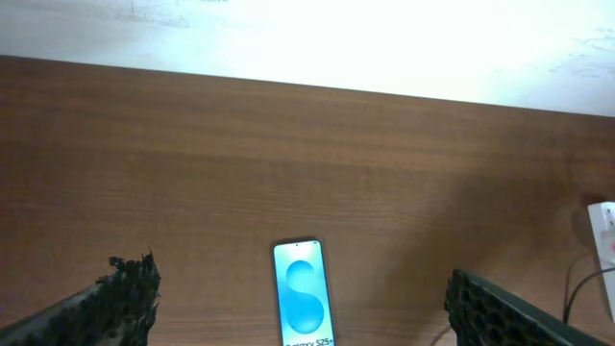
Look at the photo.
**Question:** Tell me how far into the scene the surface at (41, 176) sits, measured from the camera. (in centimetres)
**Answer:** It's 46.4 cm away.

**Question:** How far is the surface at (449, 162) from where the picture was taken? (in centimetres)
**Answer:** I'd estimate 56.3 cm.

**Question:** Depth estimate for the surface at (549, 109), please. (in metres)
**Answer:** Estimated at 0.627 m.

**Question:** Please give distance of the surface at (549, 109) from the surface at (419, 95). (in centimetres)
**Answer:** Somewhere around 28.0 cm.

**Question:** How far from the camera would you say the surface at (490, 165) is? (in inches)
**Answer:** 22.6 in, roughly.

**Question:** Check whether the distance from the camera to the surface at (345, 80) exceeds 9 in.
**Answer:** Yes

